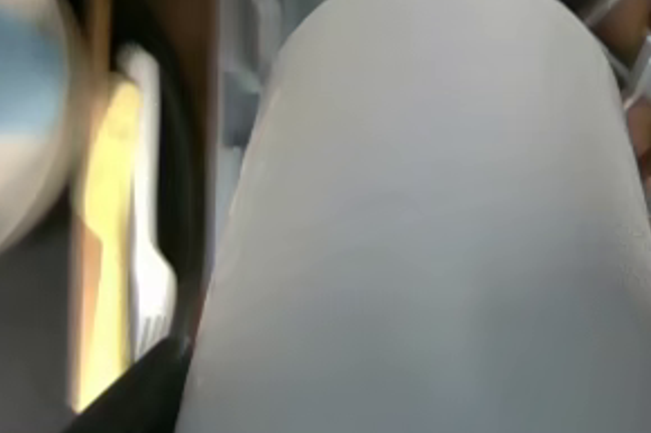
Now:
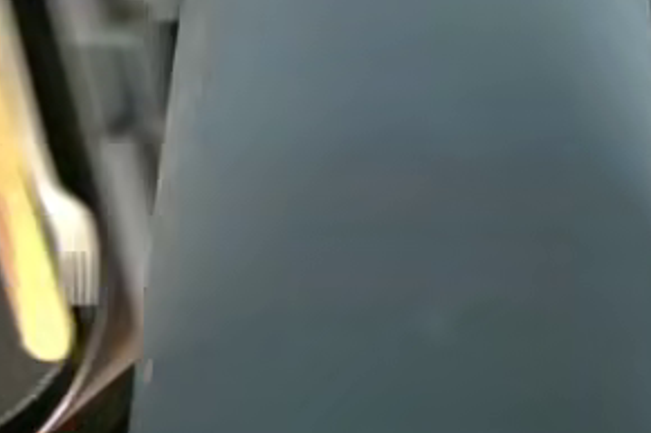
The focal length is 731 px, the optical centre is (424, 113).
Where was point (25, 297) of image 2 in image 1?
[91, 351]
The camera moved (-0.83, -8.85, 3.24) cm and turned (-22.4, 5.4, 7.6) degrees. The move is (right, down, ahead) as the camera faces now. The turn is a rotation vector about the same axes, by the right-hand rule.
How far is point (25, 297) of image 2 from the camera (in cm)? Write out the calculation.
In image 1: (91, 351)
Lens distortion: small
Corrected for the turn = (91, 351) rotated by (22.4, -5.4, -7.6) degrees = (42, 107)
Disparity in y = 107 - 297 = -190 px
Pixels from centre = 107 - 113 = -6 px
Depth = (focal length · move down - pixels from centre · move ahead) / disparity = (731 · (-8.85) - (-6) · 3.24) / (-190) = (-6469.35 - (-19.44)) / (-190) = -6449.91 / (-190) = 33.9 cm
